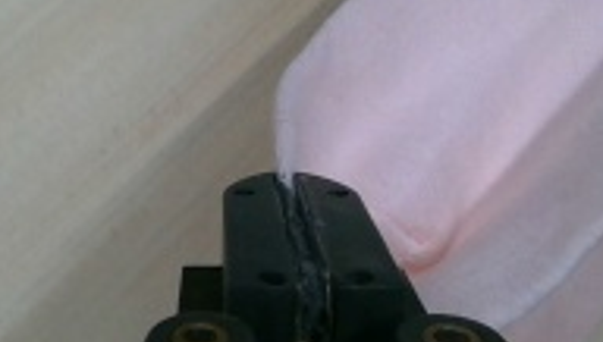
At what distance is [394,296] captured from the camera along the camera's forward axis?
80mm

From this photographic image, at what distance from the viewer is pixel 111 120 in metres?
0.18

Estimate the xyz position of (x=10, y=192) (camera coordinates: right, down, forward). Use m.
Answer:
(-0.075, 0.006, 0.169)

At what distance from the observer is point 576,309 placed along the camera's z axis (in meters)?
0.19

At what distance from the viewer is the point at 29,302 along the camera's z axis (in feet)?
0.52

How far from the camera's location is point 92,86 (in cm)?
18.5

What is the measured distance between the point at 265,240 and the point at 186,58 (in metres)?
0.12

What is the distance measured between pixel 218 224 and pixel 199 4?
2.71 inches

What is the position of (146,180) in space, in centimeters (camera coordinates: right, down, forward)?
(-4.1, 0.3, 17.8)

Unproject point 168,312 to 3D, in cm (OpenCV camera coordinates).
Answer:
(-3.3, 3.5, 16.6)

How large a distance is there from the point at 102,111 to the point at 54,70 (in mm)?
18

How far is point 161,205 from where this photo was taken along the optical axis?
0.18m

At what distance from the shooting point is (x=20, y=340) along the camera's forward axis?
0.510 ft

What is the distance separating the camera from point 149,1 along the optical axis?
0.20 metres

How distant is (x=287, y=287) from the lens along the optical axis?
0.08m
